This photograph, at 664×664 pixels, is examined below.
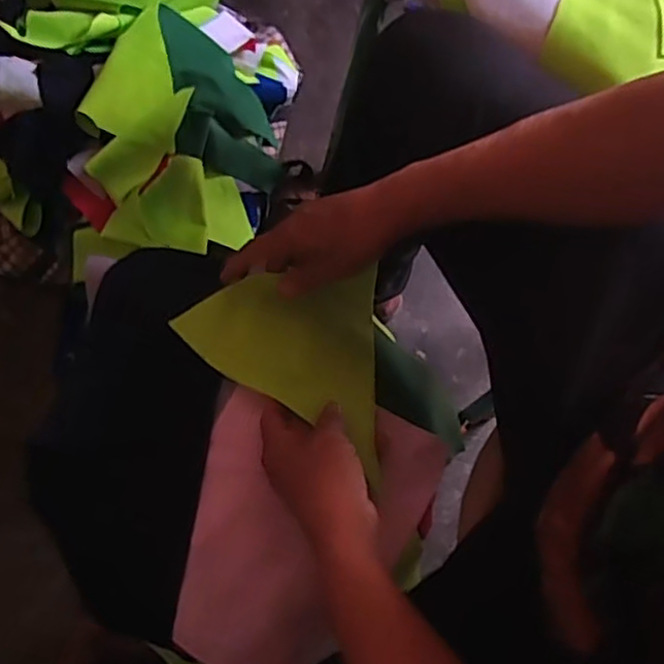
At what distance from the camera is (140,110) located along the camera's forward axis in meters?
0.72

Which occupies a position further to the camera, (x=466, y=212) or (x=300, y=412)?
(x=300, y=412)

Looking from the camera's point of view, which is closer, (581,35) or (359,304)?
(581,35)

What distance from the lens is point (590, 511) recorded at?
332 mm

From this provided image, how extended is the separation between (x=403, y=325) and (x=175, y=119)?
372mm

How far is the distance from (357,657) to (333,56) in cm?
87.7

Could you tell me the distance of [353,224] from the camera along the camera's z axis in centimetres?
42.0

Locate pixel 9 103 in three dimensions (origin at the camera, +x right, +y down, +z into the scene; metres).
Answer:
(-0.357, -0.253, 0.736)

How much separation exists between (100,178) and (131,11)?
8.51 inches

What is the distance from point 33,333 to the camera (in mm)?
856

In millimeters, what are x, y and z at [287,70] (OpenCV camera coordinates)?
(-60, -346, 883)

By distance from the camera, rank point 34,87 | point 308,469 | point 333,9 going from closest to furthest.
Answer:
point 308,469 < point 34,87 < point 333,9

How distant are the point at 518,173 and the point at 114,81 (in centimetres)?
52.7

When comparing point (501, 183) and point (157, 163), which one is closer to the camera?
point (501, 183)

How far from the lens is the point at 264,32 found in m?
0.90

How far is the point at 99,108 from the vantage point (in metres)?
0.71

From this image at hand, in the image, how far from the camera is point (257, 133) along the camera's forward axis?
32.42 inches

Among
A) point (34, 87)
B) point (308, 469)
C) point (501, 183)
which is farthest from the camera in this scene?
point (34, 87)

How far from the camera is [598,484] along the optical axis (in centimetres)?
33.6

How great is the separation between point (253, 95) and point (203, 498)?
1.742 ft

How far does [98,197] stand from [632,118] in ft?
1.95

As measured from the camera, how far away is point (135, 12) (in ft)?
2.59

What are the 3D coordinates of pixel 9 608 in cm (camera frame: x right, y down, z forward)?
(-35.9, 30.9, 73.0)
